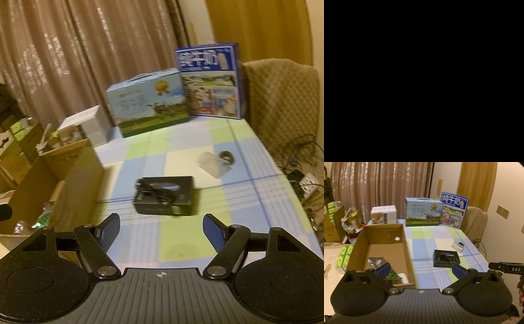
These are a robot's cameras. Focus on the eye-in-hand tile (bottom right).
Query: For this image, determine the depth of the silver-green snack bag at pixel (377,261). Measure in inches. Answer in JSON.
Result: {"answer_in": 13.5}
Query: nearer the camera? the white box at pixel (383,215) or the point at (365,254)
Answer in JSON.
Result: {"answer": "point at (365,254)"}
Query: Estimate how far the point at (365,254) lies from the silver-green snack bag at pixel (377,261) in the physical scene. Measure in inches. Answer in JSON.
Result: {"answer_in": 5.2}
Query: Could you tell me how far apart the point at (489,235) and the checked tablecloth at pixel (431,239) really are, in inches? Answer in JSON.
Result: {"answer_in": 32.0}
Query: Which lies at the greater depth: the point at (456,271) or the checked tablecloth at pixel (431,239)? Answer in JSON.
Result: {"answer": "checked tablecloth at pixel (431,239)"}
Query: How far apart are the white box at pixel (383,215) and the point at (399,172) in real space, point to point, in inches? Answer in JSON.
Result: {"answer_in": 42.6}
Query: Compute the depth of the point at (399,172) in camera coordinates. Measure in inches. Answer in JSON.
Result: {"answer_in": 45.6}
